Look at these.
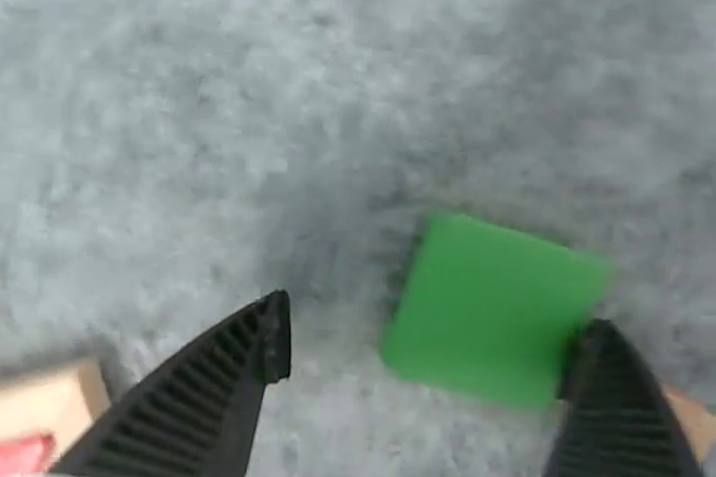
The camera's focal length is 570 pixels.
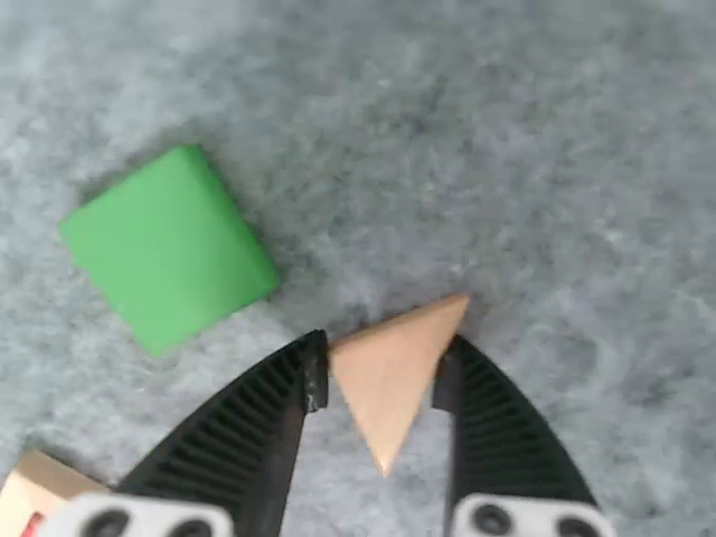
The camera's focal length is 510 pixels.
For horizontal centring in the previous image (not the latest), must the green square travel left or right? Left.
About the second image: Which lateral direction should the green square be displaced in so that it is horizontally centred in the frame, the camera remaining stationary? Right.
